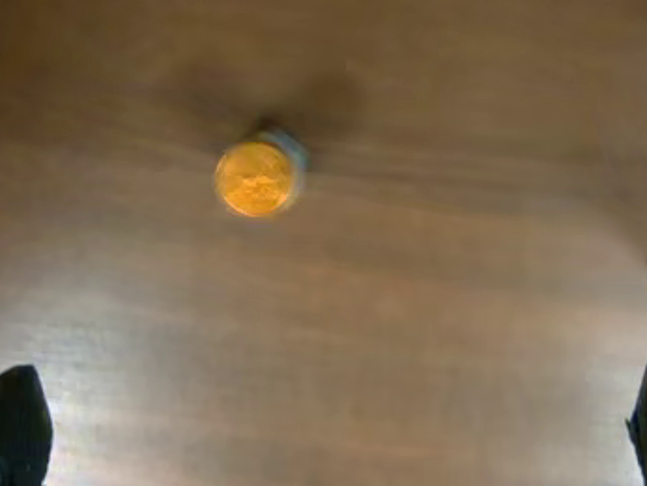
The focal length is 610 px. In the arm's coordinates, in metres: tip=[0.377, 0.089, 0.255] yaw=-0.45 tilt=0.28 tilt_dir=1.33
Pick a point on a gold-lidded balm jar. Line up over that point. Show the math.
Gold-lidded balm jar: pixel (260, 167)
Going straight down, the gripper lands at: (374, 157)
Error right in the picture: about -0.057 m
Error up in the picture: about 0.001 m
Picture right, in the arm's axes = (cos(yaw), sin(yaw)) = (cos(-0.45), sin(-0.45)) = (0.900, -0.435)
Picture up, in the arm's axes = (-sin(yaw), cos(yaw)) = (0.435, 0.900)
Move = error right * picture right + error up * picture up = -0.057 * (0.900, -0.435) + 0.001 * (0.435, 0.900) = (-0.051, 0.026) m
Goal = tip + move = (0.377, 0.089) + (-0.051, 0.026) = (0.326, 0.115) m
Distance to move = sqrt((-0.051)^2 + 0.026^2) = 0.057 m
Already lined up (within 0.02 m)? 0.057 >= 0.02, so no
